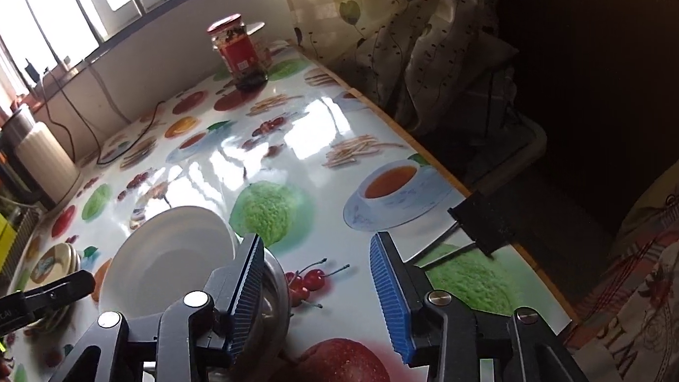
### I'm curious how wide the red-lidded jar at pixel 228,34 is. Measure in mm. Leave out the unit.
59

### Could you estimate how far the red-lidded jar at pixel 228,34 is from the camera (mm)? Leave out the unit.
466

